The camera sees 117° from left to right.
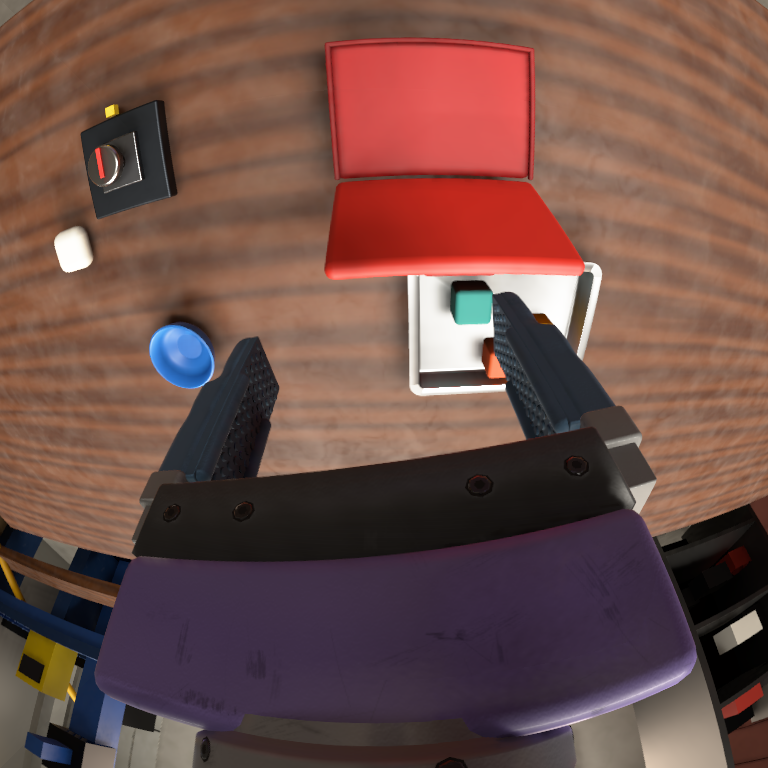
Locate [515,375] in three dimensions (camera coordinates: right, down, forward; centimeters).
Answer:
(4.6, -0.3, 12.5)

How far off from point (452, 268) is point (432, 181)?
0.385 feet

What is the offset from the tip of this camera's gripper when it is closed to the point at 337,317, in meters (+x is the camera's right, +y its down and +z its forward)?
(-0.051, -0.059, 0.269)

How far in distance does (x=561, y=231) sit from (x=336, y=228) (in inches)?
6.56

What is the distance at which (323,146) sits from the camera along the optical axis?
31.0 cm

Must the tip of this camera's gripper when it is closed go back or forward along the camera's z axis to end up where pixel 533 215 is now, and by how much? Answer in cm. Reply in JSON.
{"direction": "forward", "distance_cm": 10.4}

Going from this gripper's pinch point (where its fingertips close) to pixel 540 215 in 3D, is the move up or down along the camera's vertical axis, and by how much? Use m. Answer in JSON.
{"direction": "up", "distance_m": 0.115}

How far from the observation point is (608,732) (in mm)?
2561

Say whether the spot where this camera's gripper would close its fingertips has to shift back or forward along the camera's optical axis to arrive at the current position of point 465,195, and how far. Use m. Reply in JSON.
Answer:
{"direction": "forward", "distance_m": 0.121}

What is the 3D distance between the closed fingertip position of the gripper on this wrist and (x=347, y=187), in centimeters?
20.3

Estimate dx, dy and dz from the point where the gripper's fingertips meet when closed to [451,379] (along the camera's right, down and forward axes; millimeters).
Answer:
(84, 11, 298)

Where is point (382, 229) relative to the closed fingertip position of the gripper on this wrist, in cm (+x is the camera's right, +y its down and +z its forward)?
(0.1, -9.0, 9.4)

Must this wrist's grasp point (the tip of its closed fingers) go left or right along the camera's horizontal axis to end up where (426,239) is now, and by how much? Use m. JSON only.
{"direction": "right", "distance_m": 0.031}

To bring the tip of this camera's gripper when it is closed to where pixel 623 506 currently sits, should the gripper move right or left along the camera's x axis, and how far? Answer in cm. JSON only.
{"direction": "right", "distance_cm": 4.1}

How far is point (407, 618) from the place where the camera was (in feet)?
0.144

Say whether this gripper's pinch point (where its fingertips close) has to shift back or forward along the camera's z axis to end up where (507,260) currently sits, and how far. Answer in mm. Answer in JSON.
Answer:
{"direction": "forward", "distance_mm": 73}

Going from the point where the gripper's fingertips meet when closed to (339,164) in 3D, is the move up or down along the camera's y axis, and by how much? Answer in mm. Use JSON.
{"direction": "up", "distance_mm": 175}

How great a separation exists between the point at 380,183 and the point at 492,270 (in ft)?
0.444

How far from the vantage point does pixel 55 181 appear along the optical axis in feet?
0.945

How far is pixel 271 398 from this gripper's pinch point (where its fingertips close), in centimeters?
5.0
